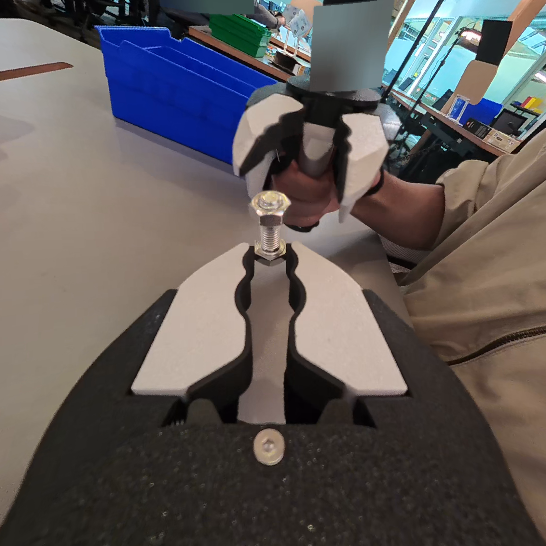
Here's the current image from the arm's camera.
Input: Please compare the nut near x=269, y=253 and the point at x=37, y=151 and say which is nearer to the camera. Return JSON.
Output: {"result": "nut near x=269, y=253"}
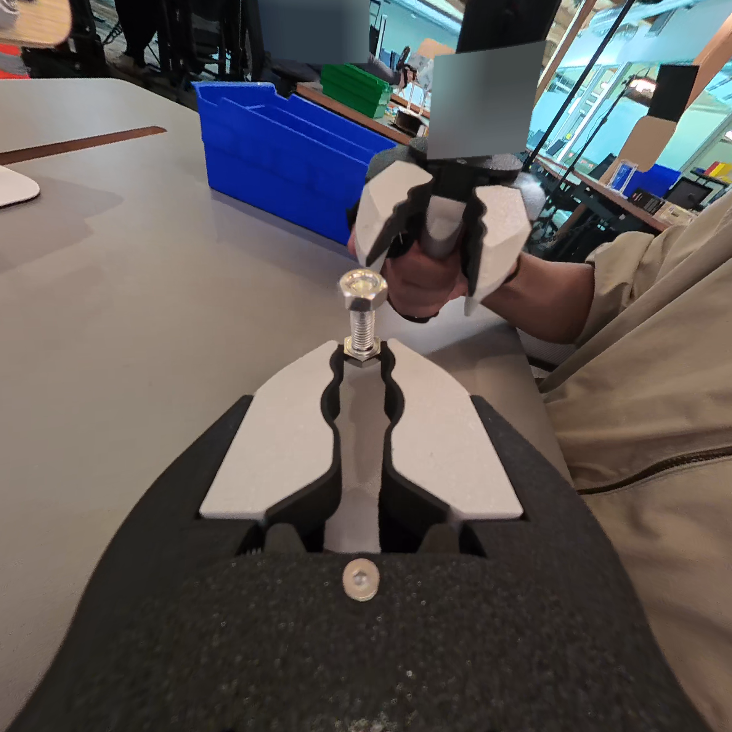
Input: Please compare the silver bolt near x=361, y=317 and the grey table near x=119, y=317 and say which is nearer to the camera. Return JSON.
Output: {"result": "silver bolt"}
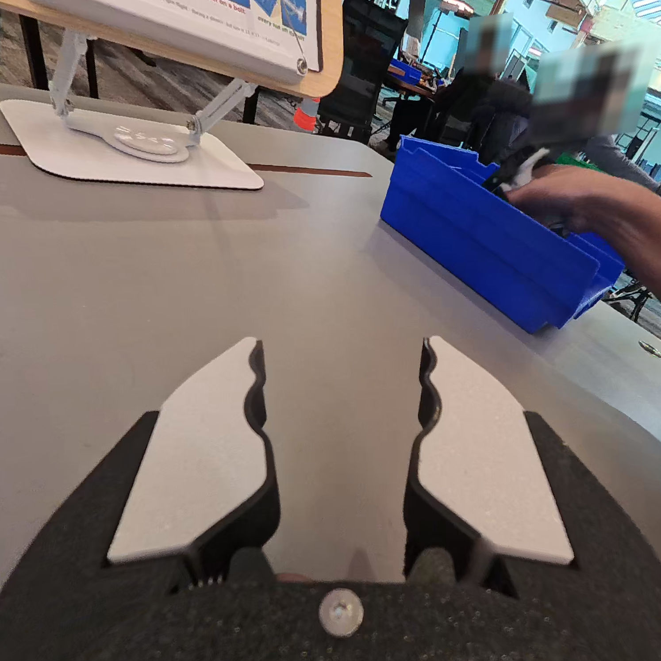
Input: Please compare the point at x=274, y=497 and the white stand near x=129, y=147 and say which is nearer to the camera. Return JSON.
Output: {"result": "point at x=274, y=497"}
